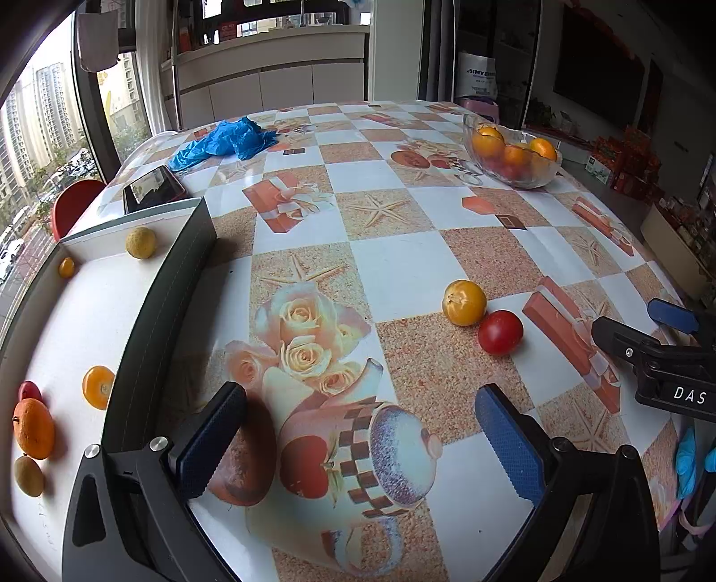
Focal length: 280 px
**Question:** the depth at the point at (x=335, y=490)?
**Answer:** Approximately 89 millimeters.

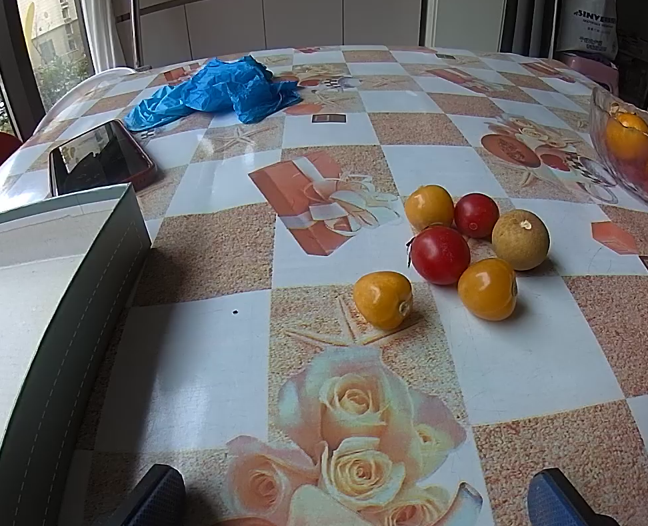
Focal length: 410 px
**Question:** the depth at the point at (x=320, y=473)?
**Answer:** Approximately 105 millimeters.

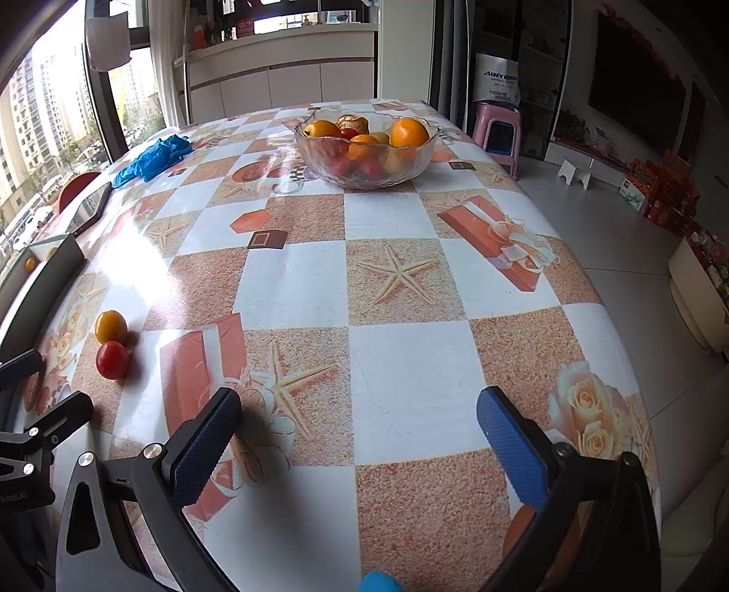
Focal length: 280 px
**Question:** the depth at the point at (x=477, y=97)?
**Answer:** Approximately 1084 millimeters.

